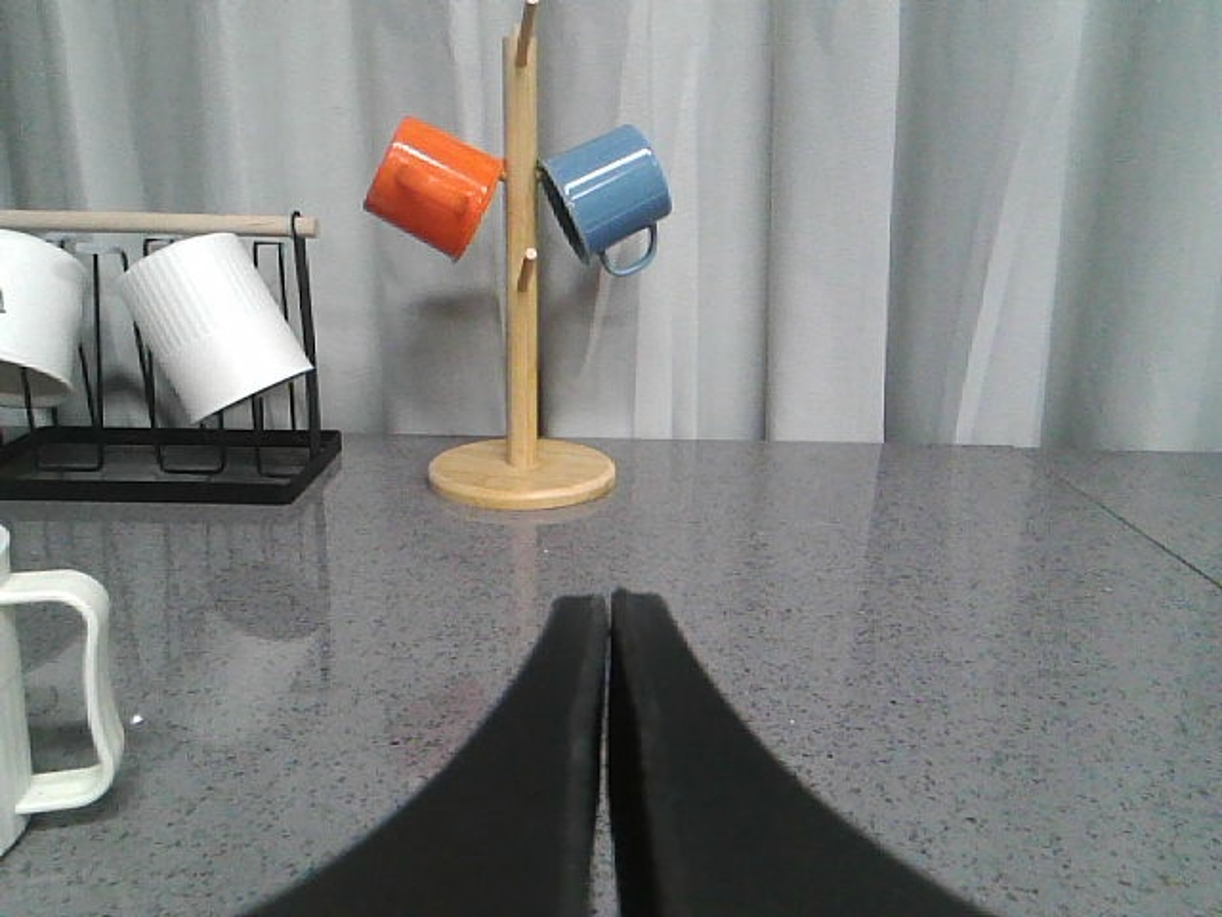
**Question:** How far should the jaws open to grab the cup at column 434, row 182?
**Answer:** About 69 millimetres.

**Question:** Camera-to-cup at column 434, row 182 range?
**Answer:** About 595 millimetres.

